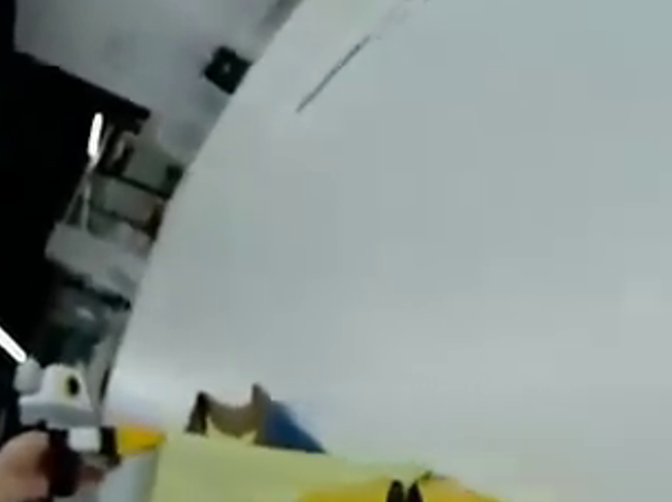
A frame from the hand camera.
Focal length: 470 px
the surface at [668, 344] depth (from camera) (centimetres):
7.8
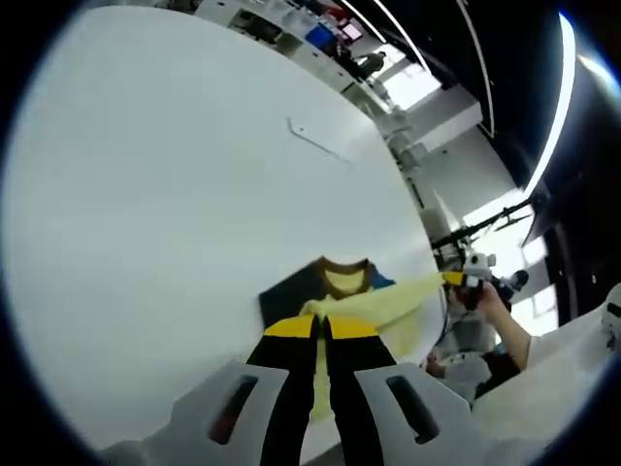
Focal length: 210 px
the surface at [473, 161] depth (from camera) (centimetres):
364.2
